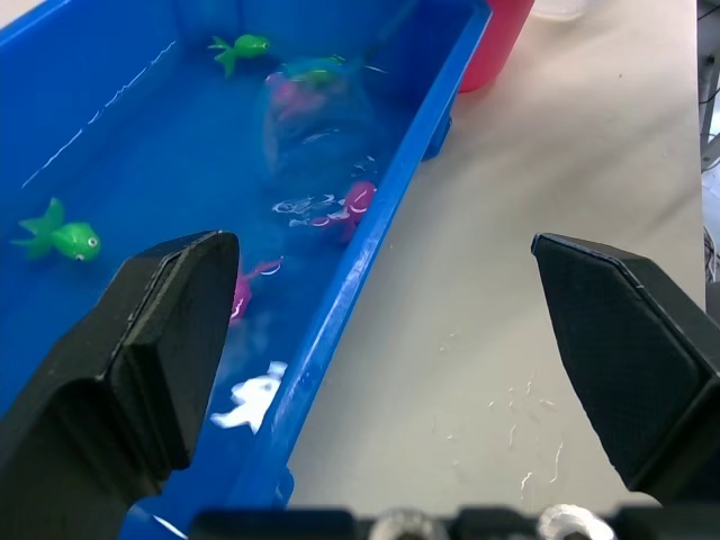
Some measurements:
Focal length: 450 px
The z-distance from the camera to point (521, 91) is 319mm.
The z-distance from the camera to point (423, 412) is 196mm.
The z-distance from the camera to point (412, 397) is 198mm.
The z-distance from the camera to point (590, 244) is 86mm.
